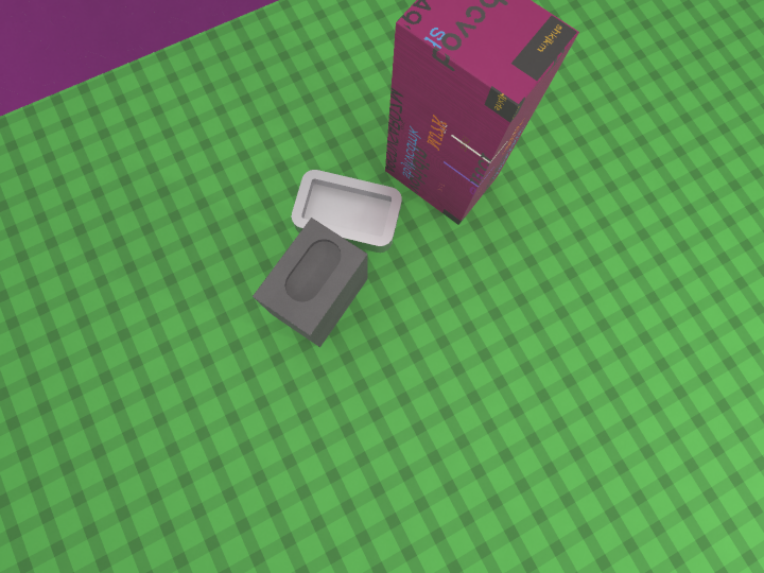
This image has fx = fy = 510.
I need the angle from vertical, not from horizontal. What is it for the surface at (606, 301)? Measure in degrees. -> 90
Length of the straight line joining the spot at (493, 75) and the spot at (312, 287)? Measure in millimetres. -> 177
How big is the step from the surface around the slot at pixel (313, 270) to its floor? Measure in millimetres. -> 5
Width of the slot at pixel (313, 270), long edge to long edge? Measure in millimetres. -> 24
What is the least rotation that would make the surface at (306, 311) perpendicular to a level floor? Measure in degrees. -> 90
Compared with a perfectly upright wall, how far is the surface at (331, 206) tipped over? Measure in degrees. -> 90
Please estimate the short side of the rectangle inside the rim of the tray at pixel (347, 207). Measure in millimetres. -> 36
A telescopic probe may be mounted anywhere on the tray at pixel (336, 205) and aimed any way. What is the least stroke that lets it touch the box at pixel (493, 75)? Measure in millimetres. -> 14
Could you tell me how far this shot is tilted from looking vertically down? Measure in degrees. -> 13
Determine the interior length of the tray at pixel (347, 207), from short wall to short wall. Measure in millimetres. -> 69
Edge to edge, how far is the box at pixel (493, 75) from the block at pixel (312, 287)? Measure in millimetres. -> 86
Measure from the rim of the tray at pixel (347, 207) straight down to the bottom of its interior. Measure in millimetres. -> 11
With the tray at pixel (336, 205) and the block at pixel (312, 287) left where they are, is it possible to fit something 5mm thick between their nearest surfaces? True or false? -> true
